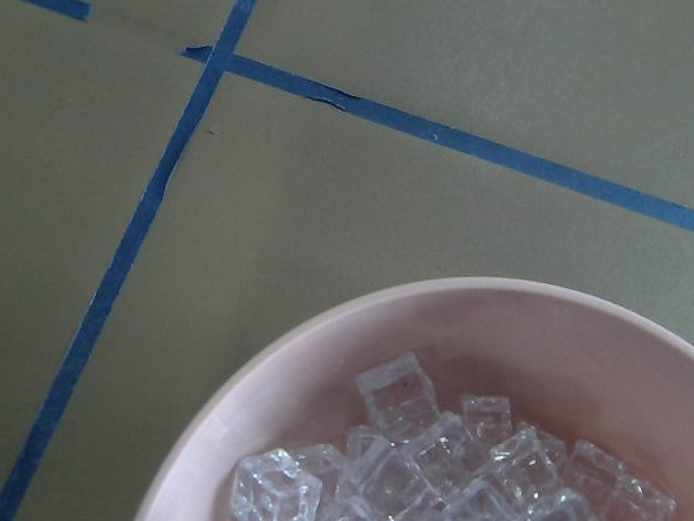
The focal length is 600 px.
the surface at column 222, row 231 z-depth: 0.278 m.
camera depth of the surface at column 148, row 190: 0.282 m.
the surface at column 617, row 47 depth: 0.300 m.
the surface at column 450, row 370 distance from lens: 0.225 m.
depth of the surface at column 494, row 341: 0.203 m.
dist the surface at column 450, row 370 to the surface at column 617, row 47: 0.191 m.
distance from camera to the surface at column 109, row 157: 0.285 m.
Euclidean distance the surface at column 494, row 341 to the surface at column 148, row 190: 0.174 m.
